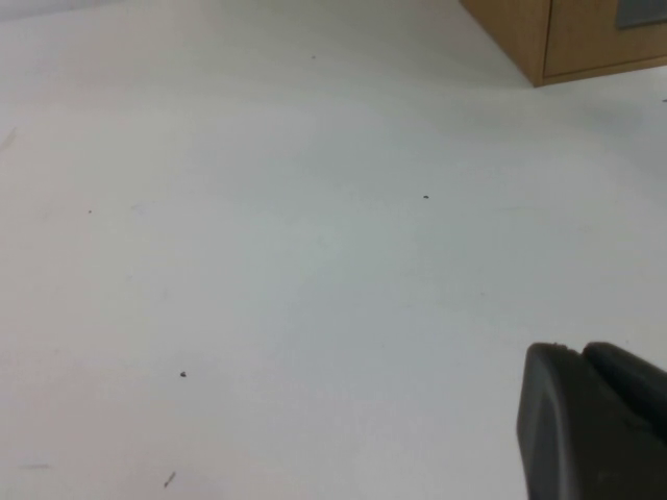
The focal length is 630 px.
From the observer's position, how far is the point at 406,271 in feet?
0.868

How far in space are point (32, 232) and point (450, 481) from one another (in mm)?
238

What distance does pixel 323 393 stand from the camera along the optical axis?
221 millimetres

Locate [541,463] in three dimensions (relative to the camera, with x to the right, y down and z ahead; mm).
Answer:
(33, 33, 103)

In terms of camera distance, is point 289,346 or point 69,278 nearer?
point 289,346

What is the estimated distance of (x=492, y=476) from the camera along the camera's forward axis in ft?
0.627

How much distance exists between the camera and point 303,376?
0.228 meters

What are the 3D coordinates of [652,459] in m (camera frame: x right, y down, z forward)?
(0.038, 0.025, 0.077)

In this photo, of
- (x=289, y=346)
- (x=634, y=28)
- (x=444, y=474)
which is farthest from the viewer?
(x=634, y=28)

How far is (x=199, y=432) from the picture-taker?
214 millimetres

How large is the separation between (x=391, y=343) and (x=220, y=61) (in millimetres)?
305

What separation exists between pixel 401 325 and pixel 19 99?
0.351 meters

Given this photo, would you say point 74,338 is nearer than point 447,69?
Yes

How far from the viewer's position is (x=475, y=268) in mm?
262

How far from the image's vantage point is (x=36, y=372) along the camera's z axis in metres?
0.244

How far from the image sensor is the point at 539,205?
28.9cm

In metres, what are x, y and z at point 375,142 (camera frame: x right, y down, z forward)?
(0.022, -0.063, 0.350)

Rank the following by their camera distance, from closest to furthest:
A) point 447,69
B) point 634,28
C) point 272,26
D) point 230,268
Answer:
1. point 230,268
2. point 634,28
3. point 447,69
4. point 272,26

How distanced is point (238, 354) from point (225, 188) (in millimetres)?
119

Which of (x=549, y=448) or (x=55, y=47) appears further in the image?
(x=55, y=47)

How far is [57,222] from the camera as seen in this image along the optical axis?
1.060 ft

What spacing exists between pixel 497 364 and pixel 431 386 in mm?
25

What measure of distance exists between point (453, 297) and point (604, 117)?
6.36 inches
